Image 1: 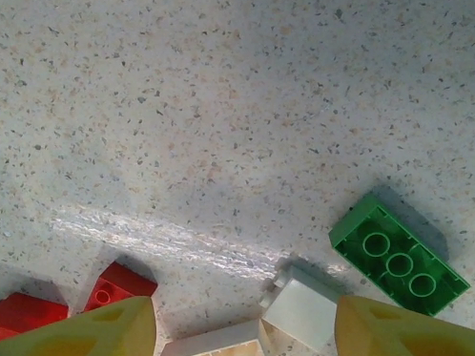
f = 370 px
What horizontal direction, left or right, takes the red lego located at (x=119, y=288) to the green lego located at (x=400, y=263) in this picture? Right
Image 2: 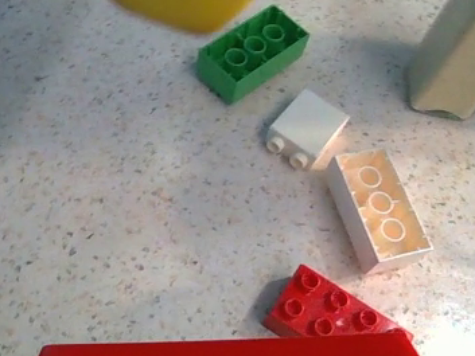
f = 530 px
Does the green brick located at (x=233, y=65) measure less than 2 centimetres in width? No
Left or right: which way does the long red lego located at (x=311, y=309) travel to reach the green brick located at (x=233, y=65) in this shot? Left
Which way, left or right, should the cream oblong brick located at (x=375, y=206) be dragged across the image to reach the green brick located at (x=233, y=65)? Left
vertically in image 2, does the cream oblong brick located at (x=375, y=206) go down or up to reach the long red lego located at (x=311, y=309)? Down
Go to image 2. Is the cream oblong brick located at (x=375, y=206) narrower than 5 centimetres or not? Yes
